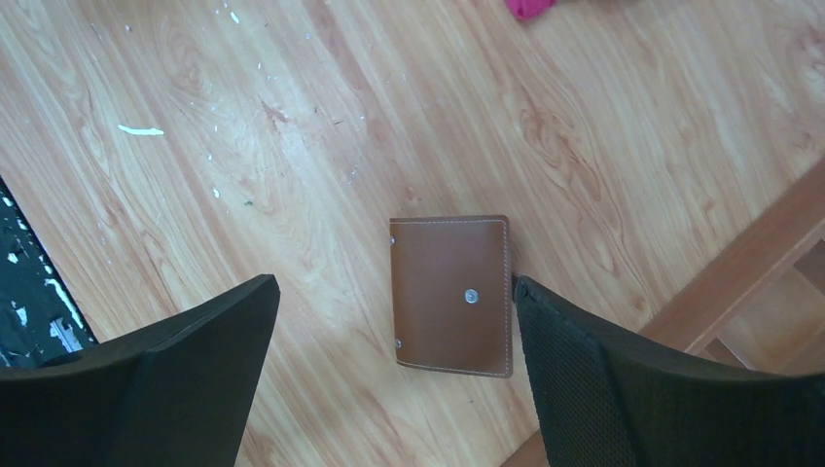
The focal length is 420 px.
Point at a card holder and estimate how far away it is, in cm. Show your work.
Pixel: (448, 250)
Opposite edges: (449, 216), (452, 371)
Size in the image = √((452 − 449)² + (371 − 216)²) = 155 px
Real size ≈ 10.3 cm
Depth = focal length × real size ÷ size in the image = 420 × 10.3 ÷ 155 = 27.9 cm
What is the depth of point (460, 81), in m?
0.294
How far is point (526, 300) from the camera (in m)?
0.134
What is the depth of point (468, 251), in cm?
27.0
